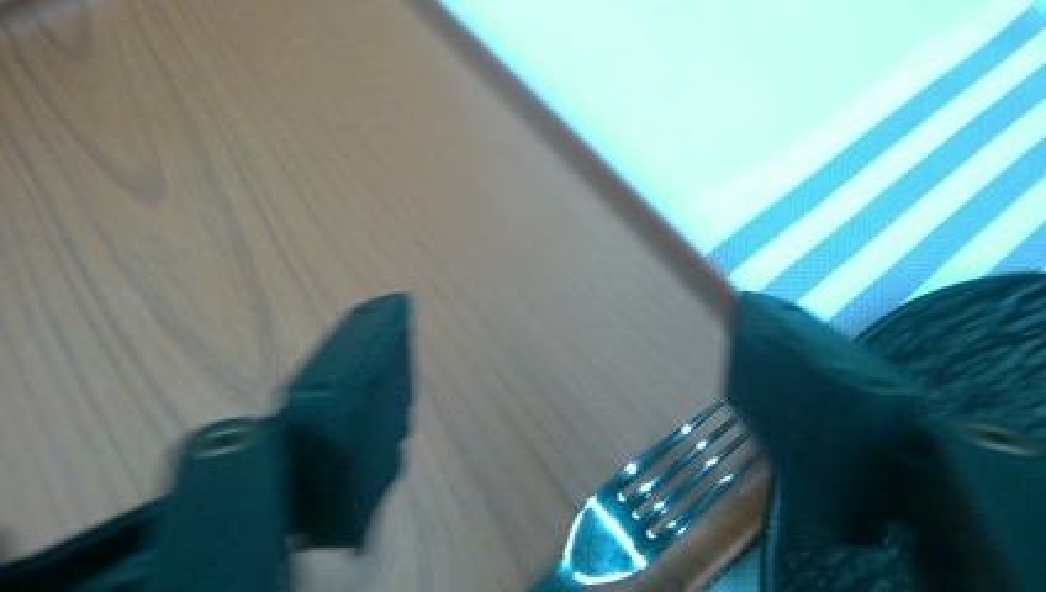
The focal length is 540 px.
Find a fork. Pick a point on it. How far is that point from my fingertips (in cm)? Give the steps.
Where the fingertips would meet: pixel (564, 327), depth ≈ 11.2 cm
Fork: pixel (630, 521), depth ≈ 16.2 cm
Ahead = object depth − fingertip depth = 16.2 − 11.2 = 5.0 cm
Right of the fingertips ≈ 2.4 cm
Down from the fingertips ≈ 6.2 cm
Total distance = √(ahead² + right² + down²) = √(5.0² + 2.4² + 6.2²) = 8.3 cm
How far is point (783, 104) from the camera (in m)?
0.230
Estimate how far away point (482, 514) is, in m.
0.164
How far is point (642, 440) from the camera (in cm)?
17.2
